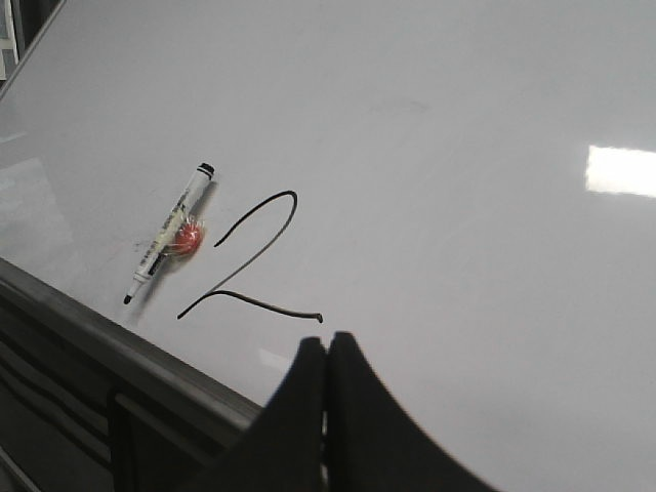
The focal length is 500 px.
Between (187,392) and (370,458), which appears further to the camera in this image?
(187,392)

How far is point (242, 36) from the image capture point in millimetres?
522

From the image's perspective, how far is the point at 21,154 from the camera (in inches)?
25.73

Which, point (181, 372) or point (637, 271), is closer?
point (637, 271)

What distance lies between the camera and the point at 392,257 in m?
0.351

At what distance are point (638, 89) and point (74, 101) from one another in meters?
0.611

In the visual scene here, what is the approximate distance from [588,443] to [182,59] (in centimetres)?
51.7

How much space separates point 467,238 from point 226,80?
31.1cm

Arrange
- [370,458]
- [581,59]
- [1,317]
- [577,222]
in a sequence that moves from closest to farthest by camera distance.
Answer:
[370,458] < [577,222] < [581,59] < [1,317]

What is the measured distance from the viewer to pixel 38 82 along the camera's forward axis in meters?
0.702

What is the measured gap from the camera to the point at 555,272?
29.7 centimetres

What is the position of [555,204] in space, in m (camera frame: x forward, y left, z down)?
(0.311, -0.138, -0.019)

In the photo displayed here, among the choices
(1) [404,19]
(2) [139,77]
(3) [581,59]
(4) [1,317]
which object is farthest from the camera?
(4) [1,317]

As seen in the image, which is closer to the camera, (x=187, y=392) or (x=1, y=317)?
(x=187, y=392)

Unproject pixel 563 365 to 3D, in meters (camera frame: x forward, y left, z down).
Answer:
(0.278, -0.127, 0.072)

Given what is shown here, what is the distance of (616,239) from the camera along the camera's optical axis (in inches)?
11.33

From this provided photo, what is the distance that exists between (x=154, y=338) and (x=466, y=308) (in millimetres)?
262

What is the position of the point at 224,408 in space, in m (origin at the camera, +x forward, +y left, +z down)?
(0.355, 0.075, 0.122)

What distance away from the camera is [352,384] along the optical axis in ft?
0.293

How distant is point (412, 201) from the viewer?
0.360m

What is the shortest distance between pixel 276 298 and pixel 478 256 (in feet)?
0.510

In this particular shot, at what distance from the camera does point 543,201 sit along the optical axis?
1.034ft

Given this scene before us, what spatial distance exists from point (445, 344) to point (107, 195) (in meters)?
0.397
